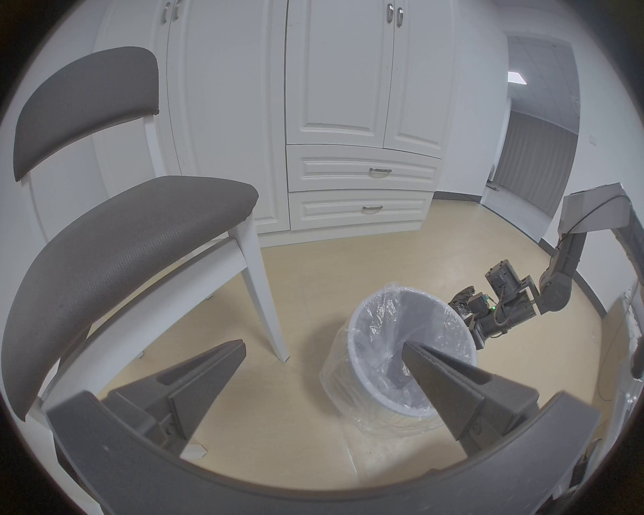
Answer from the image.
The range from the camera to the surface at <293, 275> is sixty-eight centimetres.
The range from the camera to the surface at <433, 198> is one hundred fifty-five centimetres.
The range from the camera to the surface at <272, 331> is thirty-one centimetres.
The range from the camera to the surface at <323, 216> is seventy-eight centimetres.
